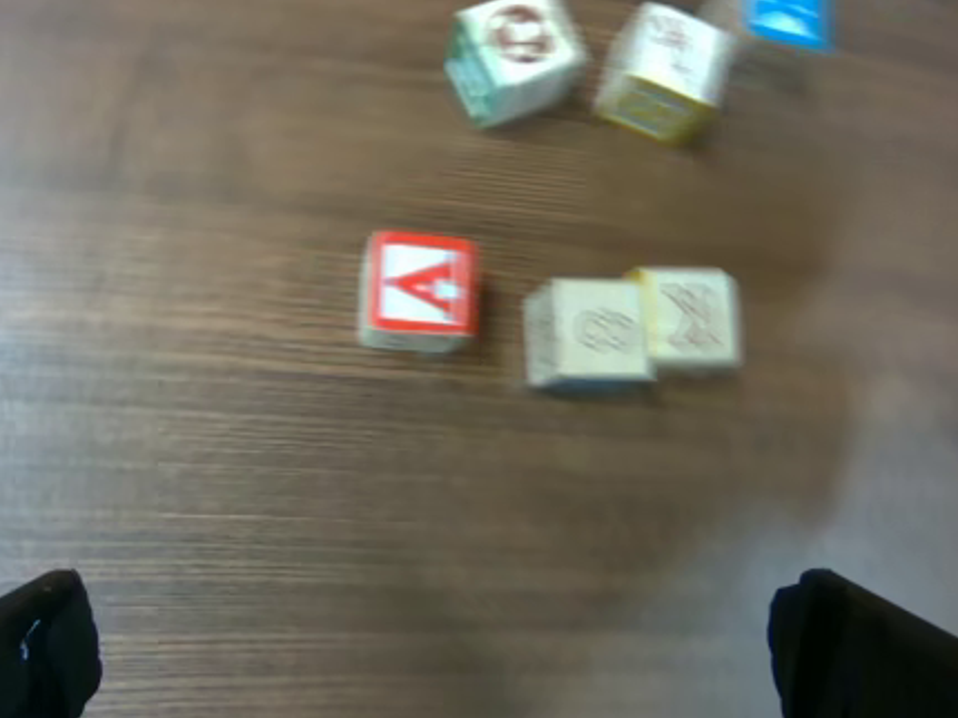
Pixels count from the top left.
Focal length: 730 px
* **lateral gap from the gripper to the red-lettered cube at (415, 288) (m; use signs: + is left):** +0.008
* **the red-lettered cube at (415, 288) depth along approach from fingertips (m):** 0.126
